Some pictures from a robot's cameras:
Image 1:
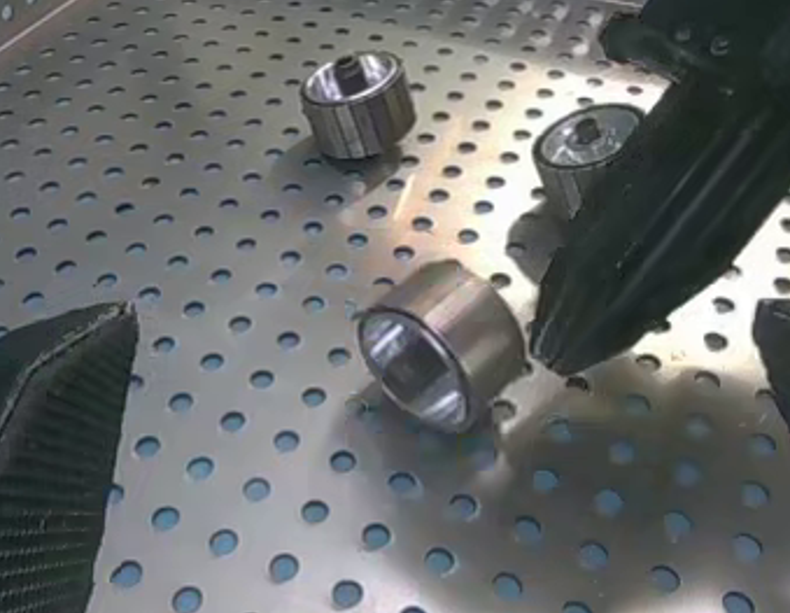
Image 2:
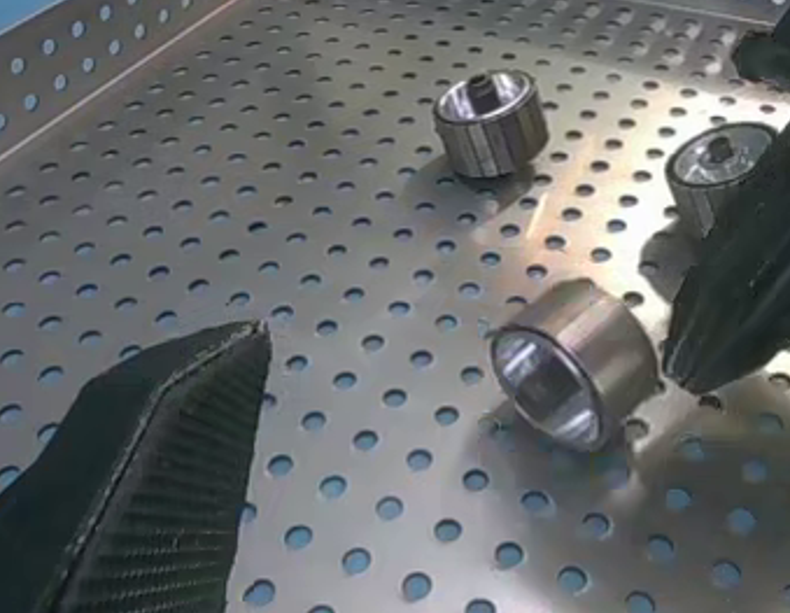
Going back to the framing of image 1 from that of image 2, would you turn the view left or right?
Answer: right
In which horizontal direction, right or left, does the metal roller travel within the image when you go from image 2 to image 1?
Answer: left
